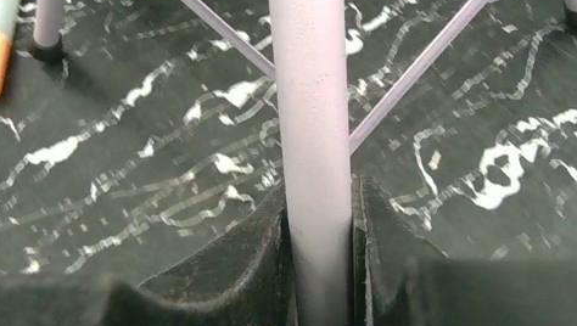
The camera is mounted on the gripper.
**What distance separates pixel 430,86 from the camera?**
314 mm

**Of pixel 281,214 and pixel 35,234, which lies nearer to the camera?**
pixel 281,214

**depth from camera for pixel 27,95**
342 mm

